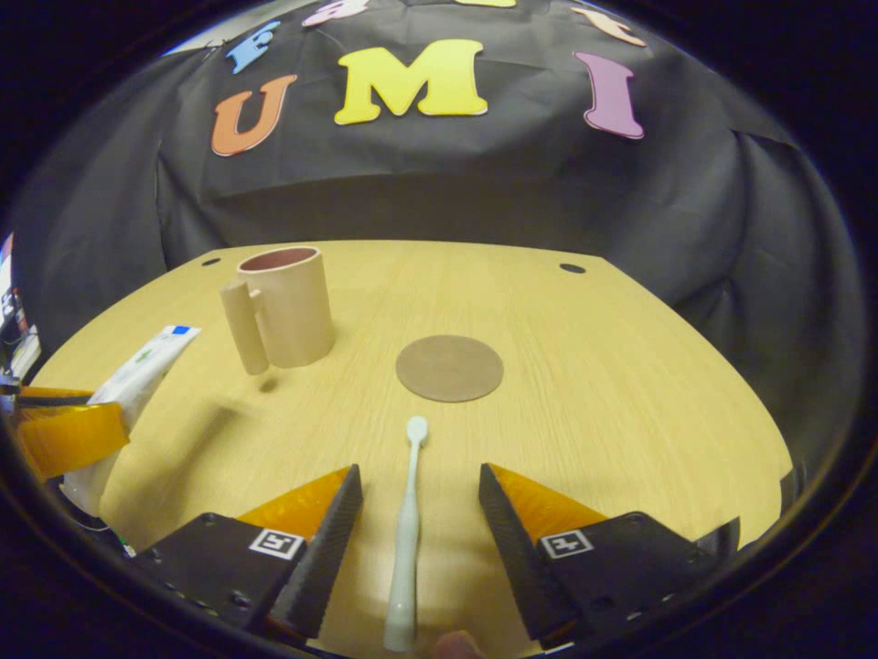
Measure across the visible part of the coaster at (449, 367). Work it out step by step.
Physical size: about 9.0 cm
Edge pixels: (396, 362), (503, 374)
Size in the image = sqrt((503 - 396)^2 + (374 - 362)^2) = 108 px
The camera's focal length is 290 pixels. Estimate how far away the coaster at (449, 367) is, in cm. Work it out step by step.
Distance = focal length * physical size / size in the image = 290 * 9.0 / 108 = 24.2 cm
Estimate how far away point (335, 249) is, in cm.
62.3
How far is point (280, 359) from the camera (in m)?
0.231
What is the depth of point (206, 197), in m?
0.652
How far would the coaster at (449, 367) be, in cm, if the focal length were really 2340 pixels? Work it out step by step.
Distance = focal length * physical size / size in the image = 2340 * 9.0 / 108 = 195.0 cm
